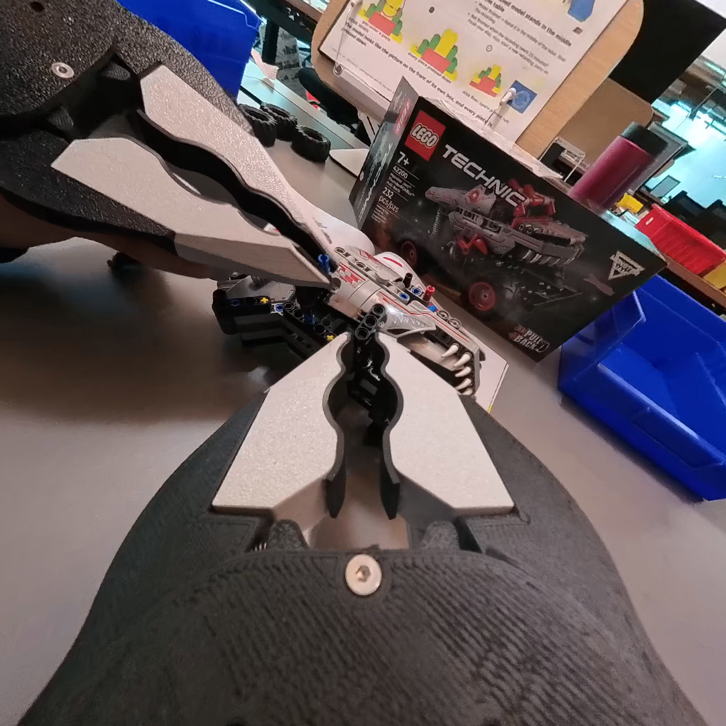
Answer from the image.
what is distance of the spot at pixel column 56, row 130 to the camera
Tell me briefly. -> Approximately 10.6 cm.
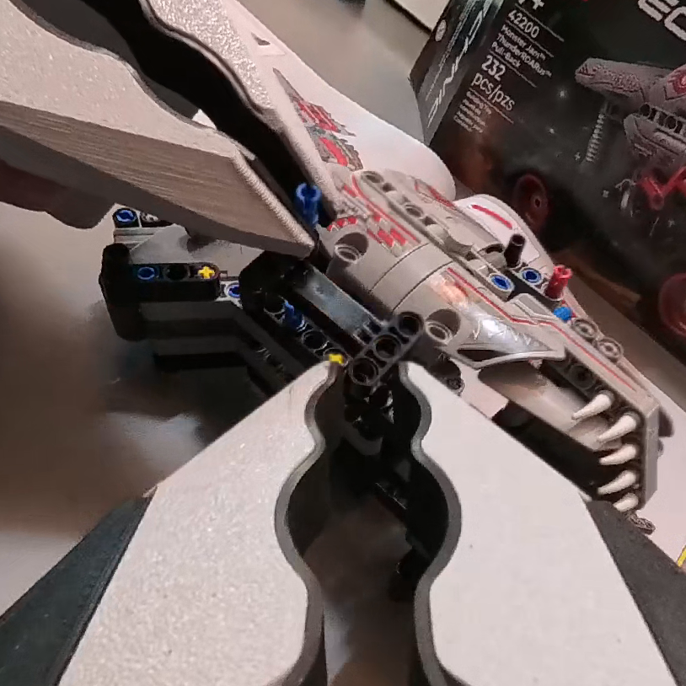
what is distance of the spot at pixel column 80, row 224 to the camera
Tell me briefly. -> Approximately 17.9 cm.
